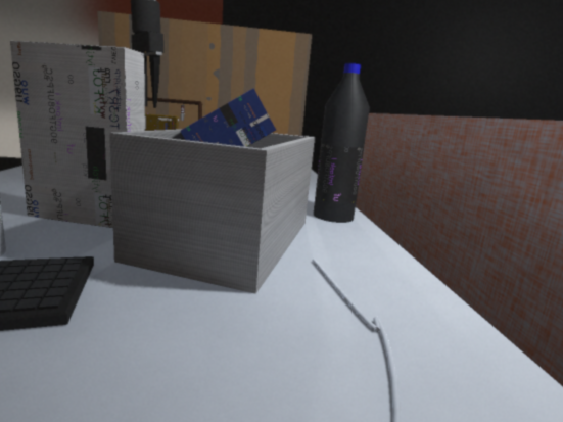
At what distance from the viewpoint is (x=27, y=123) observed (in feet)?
1.790

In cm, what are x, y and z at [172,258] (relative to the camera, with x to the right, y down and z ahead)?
(-13.7, 5.9, 43.1)

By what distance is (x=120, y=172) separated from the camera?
0.420 meters

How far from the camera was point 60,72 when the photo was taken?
0.515 meters

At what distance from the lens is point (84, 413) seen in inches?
9.42

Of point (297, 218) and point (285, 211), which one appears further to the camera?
point (297, 218)

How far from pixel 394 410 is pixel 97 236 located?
0.473m

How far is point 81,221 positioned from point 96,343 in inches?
13.40

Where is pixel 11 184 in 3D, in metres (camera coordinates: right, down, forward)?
(-0.622, -0.061, 0.779)

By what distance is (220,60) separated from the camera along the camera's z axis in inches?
60.93

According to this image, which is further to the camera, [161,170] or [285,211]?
[285,211]

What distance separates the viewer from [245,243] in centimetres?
40.0

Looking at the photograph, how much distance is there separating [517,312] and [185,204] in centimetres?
64.0

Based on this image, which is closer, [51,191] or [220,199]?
[220,199]

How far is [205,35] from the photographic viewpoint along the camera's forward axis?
151.1cm

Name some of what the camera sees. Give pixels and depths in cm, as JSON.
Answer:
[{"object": "box", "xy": [233, 123], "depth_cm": 51.1}, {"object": "bottle", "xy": [341, 149], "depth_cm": 67.5}]

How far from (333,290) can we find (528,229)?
0.441 metres

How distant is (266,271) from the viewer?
443 millimetres
